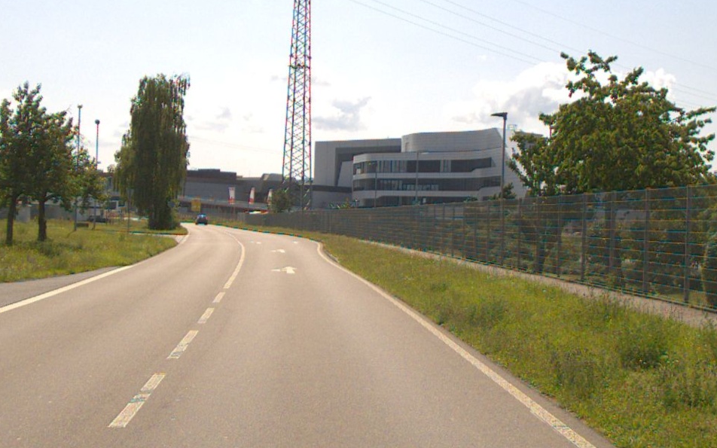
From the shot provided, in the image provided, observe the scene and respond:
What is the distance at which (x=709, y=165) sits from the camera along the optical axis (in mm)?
32590

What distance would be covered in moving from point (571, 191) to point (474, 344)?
21.6 meters

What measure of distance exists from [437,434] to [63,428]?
2749 mm

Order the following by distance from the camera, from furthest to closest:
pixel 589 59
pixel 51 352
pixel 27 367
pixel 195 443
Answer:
pixel 589 59 → pixel 51 352 → pixel 27 367 → pixel 195 443

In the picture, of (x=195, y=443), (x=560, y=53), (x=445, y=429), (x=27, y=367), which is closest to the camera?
(x=195, y=443)

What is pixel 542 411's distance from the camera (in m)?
9.87

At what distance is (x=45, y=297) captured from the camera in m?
23.3

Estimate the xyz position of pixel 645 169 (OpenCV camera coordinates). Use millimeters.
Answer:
(7152, -1316, 30494)

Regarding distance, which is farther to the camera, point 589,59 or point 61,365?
point 589,59

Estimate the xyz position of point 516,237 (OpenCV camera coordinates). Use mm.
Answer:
(4941, 406, 38199)

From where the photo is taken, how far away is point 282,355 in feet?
45.8

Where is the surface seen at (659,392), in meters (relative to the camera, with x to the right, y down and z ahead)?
(2.50, 1.34, 10.18)

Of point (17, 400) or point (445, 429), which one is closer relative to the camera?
point (445, 429)

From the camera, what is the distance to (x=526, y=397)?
10.7 m

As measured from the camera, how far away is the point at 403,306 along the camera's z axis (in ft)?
70.6

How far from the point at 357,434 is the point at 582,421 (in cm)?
190

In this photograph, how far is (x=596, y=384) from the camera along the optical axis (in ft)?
35.2

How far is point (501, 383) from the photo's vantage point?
11.6 metres

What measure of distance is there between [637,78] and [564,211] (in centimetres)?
653

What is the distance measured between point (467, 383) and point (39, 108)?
37028mm

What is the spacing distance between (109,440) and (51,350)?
19.8 ft

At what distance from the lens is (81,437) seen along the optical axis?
8507mm
